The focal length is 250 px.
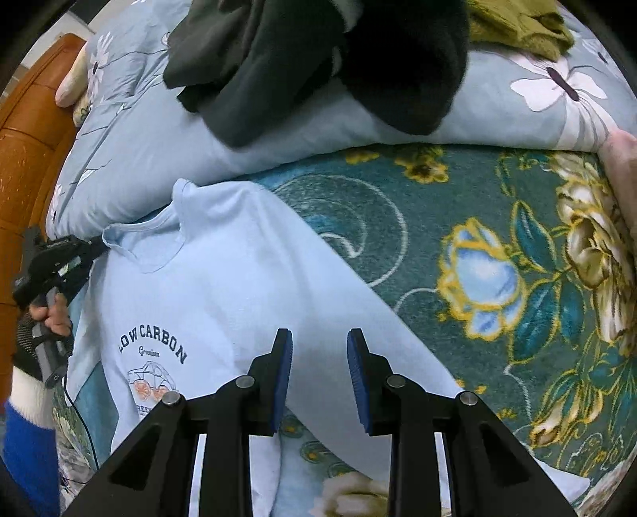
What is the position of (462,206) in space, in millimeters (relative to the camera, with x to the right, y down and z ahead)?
(107, -50, 157)

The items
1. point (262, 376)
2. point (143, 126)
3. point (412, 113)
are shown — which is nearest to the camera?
point (262, 376)

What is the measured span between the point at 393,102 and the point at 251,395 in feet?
0.59

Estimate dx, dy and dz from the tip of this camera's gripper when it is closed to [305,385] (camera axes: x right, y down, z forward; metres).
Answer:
(-0.010, 0.044, 0.034)

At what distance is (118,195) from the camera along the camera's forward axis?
8.95 inches

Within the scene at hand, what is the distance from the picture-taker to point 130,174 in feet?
0.73

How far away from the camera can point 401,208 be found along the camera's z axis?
0.557 feet

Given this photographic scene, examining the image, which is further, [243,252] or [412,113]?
[243,252]

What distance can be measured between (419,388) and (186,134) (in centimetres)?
28.3

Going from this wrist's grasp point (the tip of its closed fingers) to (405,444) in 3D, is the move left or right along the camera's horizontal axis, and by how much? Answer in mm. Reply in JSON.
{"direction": "right", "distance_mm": 22}

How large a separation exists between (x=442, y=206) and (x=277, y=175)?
13.9cm

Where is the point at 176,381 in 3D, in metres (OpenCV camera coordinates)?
(-0.136, 0.104, 0.192)

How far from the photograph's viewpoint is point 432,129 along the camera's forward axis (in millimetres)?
136

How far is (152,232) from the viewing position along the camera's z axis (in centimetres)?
23.7

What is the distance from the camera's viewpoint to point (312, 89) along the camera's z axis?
148 mm

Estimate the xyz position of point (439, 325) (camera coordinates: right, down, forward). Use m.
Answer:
(0.081, 0.035, 0.149)

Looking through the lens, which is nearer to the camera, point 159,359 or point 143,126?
point 159,359

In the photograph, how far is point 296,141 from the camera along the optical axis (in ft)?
0.56

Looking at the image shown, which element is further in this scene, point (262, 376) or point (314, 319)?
point (314, 319)

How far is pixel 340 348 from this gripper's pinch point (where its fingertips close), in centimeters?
3.8

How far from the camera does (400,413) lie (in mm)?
62

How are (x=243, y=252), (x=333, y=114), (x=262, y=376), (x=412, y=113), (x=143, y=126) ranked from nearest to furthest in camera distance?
(x=262, y=376)
(x=412, y=113)
(x=333, y=114)
(x=243, y=252)
(x=143, y=126)

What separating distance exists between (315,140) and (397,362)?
0.560 ft

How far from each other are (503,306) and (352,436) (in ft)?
0.47

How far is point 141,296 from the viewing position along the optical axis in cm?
22.7

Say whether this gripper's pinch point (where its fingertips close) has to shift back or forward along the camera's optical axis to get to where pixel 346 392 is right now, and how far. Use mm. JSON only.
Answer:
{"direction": "forward", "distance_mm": 26}

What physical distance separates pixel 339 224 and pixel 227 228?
0.315ft
